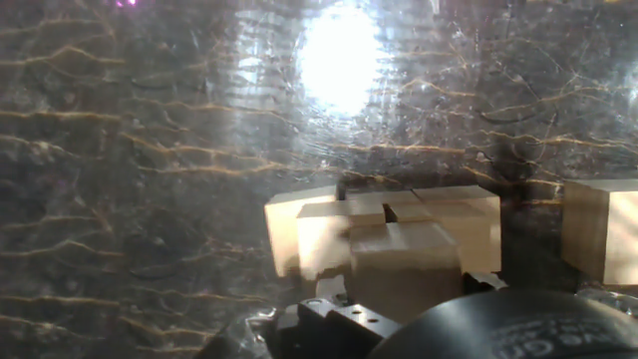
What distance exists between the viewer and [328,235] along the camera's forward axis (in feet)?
0.822

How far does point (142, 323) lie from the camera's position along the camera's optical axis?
0.368 m

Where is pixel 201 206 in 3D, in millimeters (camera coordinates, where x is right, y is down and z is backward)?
(-96, 19, -350)

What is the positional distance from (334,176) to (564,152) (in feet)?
0.557

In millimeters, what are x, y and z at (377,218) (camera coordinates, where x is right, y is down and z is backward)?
(27, 19, -239)

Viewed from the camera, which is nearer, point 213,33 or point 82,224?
point 213,33

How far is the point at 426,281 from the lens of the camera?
183 millimetres

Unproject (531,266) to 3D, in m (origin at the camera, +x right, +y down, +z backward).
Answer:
(0.158, 0.065, -0.348)

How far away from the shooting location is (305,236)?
0.252 metres

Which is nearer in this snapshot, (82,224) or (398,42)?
(398,42)

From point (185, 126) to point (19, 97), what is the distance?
0.421 feet

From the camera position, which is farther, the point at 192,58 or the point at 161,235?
the point at 161,235

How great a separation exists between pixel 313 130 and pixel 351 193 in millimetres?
56

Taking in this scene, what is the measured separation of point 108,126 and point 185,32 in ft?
0.303

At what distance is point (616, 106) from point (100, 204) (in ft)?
1.289

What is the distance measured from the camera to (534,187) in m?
0.338

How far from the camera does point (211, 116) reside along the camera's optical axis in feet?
1.112

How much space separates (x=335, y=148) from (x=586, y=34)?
19.4 centimetres

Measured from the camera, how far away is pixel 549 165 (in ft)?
1.099

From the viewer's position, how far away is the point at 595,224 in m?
0.298

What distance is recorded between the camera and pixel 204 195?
1.144 ft
